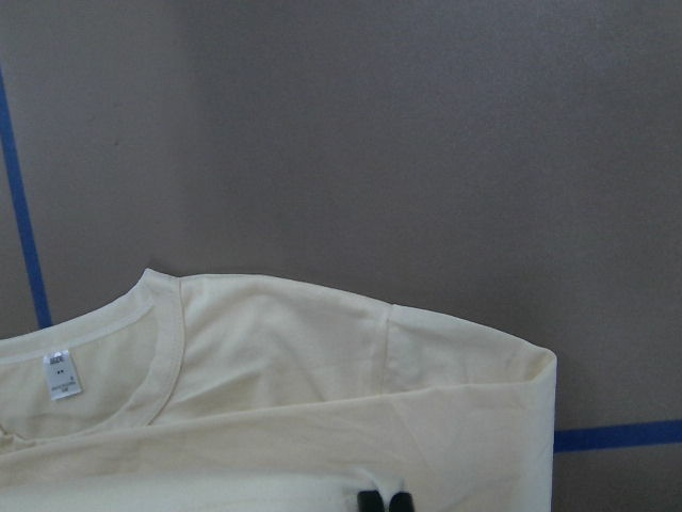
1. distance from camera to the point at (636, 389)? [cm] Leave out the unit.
21.4
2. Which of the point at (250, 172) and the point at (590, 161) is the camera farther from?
point at (250, 172)
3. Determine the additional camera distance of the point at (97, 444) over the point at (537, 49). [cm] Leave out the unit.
6.7
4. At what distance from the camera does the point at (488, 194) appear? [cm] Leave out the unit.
22.4
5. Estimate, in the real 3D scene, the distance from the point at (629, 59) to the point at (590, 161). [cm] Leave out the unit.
4.5
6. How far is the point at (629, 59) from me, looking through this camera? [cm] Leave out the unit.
20.8
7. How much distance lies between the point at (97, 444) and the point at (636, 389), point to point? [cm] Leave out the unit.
28.3
